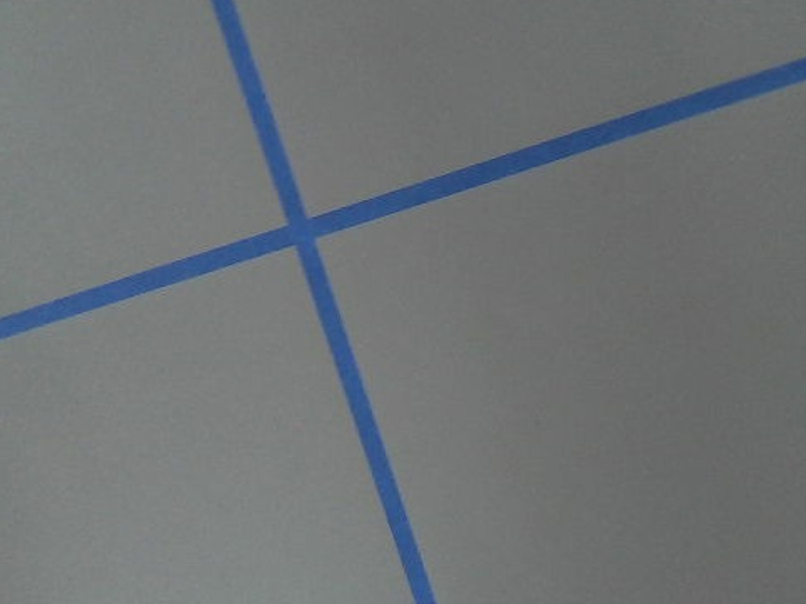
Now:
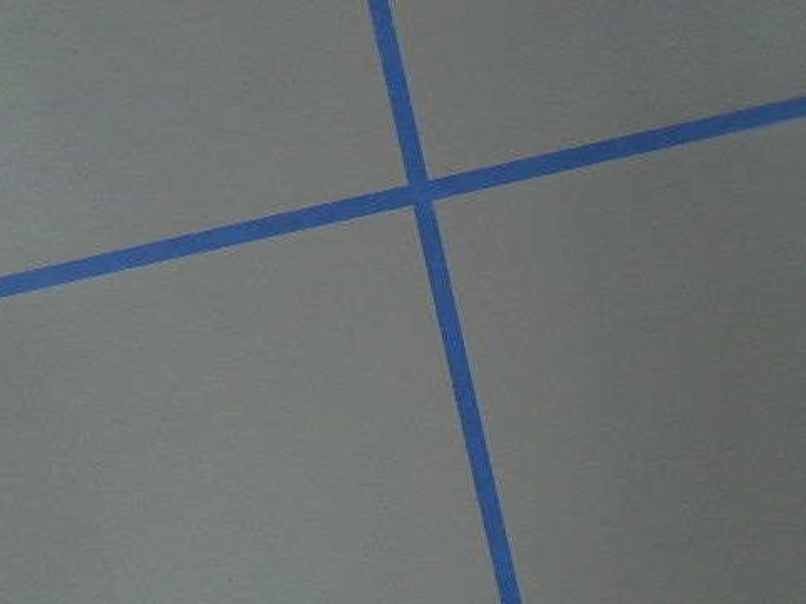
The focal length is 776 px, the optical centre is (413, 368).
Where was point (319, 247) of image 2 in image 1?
[205, 296]
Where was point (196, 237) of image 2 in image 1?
[81, 297]
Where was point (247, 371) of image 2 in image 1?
[147, 425]
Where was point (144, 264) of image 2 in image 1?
[32, 328]
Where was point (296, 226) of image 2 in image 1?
[179, 276]
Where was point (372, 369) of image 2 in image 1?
[271, 412]
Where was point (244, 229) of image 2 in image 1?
[128, 284]
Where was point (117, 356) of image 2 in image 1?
[16, 422]
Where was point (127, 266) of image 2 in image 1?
[16, 331]
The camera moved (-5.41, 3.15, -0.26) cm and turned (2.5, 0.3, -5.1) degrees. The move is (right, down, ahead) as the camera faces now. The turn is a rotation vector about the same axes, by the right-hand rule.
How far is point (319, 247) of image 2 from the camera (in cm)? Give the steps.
Match in image 1: (205, 296)
Lens distortion: small
Corrected for the turn = (205, 296) rotated by (-2.5, -0.3, 5.1) degrees = (207, 312)
Parallax in x = 207 - 319 = -112 px
Pixels from centre = 207 - 413 = -206 px
Depth = (focal length · move right - pixels from centre · move ahead) / parallax = (776 · (-5.41) - (-206) · (-0.26)) / (-112) = (-4198.16 - 53.56) / (-112) = -4251.72 / (-112) = 38.0 cm
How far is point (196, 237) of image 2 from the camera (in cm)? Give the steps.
Match in image 1: (81, 297)
Lens distortion: small
Corrected for the turn = (81, 297) rotated by (-2.5, -0.3, 5.1) degrees = (84, 302)
Parallax in x = 84 - 196 = -112 px
Pixels from centre = 84 - 413 = -329 px
Depth = (focal length · move right - pixels from centre · move ahead) / parallax = (776 · (-5.41) - (-329) · (-0.26)) / (-112) = (-4198.16 - 85.54) / (-112) = -4283.7 / (-112) = 38.2 cm
